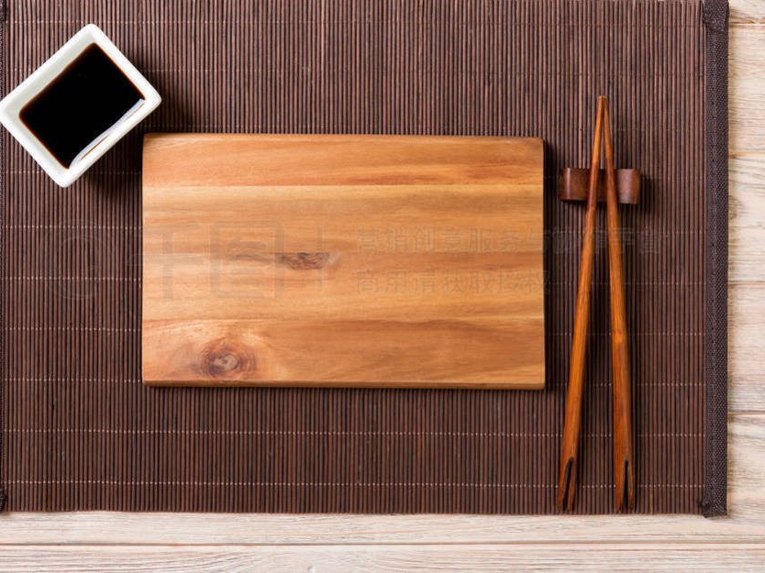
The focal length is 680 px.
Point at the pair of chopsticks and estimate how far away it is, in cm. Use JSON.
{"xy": [616, 334], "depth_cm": 39.2}
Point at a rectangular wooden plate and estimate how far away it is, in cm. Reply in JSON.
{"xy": [342, 260], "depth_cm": 39.7}
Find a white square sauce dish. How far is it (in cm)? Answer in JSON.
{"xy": [77, 105], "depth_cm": 38.7}
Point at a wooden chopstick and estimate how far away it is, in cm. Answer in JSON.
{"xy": [580, 331], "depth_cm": 39.2}
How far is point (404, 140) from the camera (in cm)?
39.9
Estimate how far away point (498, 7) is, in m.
0.41
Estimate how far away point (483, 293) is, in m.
0.40
